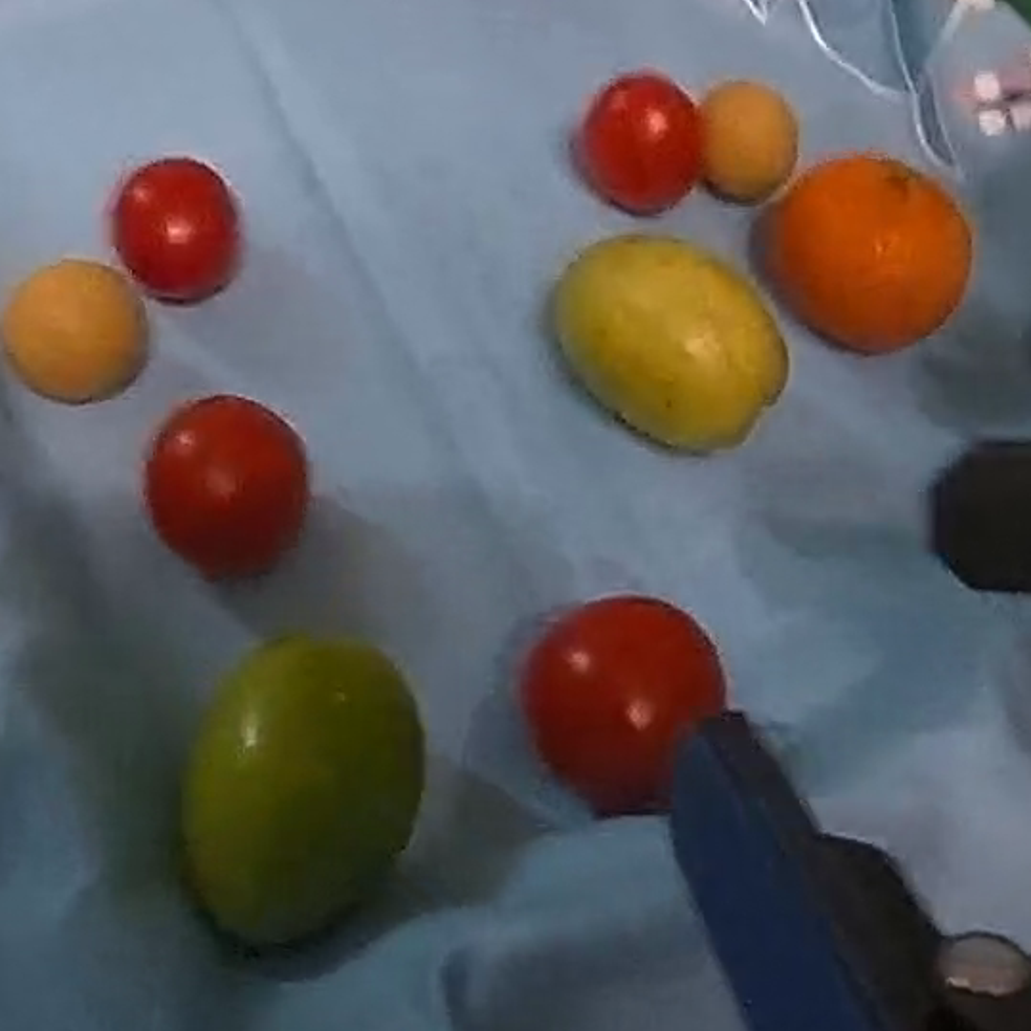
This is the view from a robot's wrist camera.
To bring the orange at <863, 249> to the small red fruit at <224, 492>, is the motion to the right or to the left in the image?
left
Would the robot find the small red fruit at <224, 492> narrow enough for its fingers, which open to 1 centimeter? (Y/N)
N.
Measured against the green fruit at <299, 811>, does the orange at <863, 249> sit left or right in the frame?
right
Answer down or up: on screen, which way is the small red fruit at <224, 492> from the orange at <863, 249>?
down
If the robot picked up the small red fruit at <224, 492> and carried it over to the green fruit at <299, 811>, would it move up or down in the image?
down
